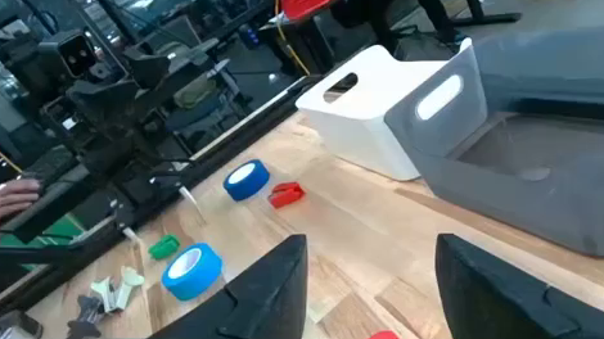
### From where the camera is, is the spot at <244, 313> the more distant one compared to the spot at <298, 16>?
nope

### Tell me how far into the scene the spot at <364, 229> sits, measured from the camera. Round it.
About 38 cm.

### The spot at <14, 41> vs the spot at <576, 76>: is the first one nearer the camera?
nope

### Not the pixel distance, the real one: how far is the spot at <364, 229> from the spot at <244, 313>? Round it.
Just about 32 cm.

### Please tell me the depth of the spot at <515, 54> as seen from the camera. Round it.
35 cm, roughly.

### What is the depth value of the spot at <528, 141>? Round it.
Maybe 34 cm.

### Could you tell me how far apart the spot at <528, 141> and the spot at <14, 41> really are? Round it.
About 61 cm, straight-line.

